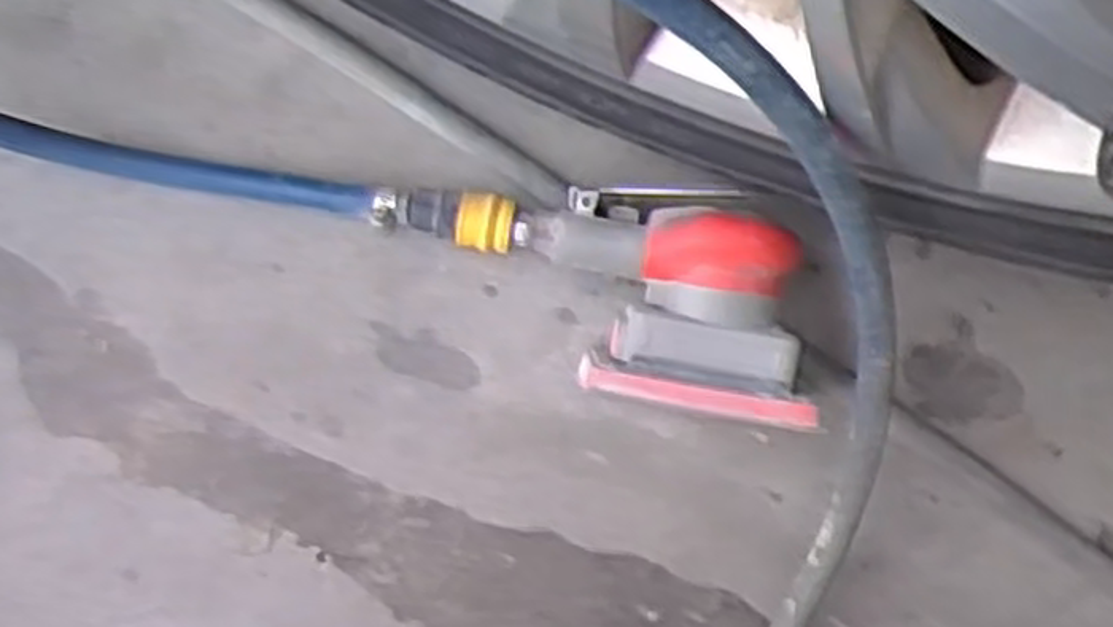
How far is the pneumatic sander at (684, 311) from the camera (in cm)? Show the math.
Edges: (519, 216), (817, 427)
Real size ≈ 15.9 cm
Apparent size = √((817 - 519)² + (427 - 216)²) = 365 px
Focal length ≈ 1190 px
Distance = focal length × real size / apparent size = 1190 × 15.9 / 365 = 51.8 cm
